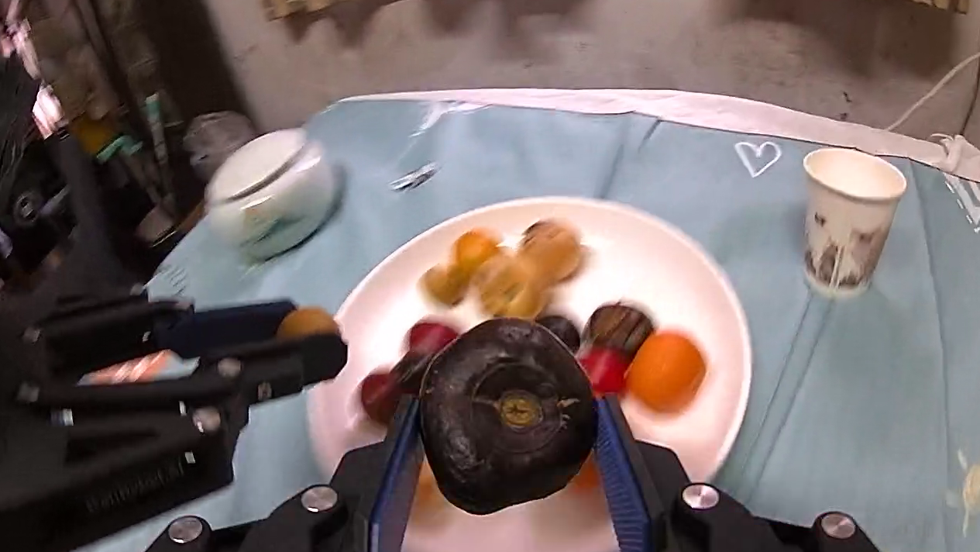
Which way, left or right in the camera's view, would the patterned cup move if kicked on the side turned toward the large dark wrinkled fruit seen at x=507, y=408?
right
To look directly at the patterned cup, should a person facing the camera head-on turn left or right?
left
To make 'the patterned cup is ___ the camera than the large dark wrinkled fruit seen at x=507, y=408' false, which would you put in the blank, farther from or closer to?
closer to
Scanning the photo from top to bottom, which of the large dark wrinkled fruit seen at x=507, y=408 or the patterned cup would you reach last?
the large dark wrinkled fruit
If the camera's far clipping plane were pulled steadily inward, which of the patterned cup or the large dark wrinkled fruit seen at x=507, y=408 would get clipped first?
the patterned cup
